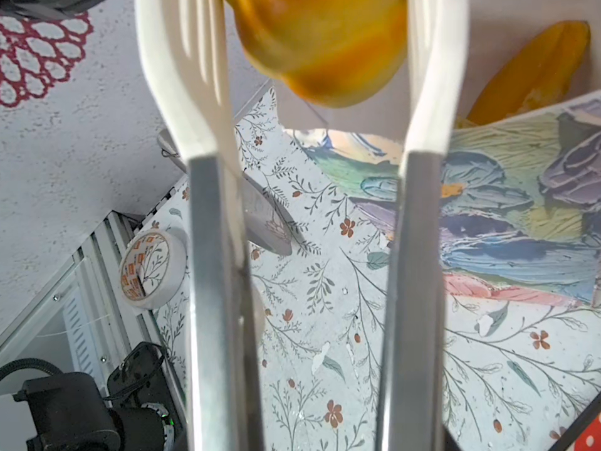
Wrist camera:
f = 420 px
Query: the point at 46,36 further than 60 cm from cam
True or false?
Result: false
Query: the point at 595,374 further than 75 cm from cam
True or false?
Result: false
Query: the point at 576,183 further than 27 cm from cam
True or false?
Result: false
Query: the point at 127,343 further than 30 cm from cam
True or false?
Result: true
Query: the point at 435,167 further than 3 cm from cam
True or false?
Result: true
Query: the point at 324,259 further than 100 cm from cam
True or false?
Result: false
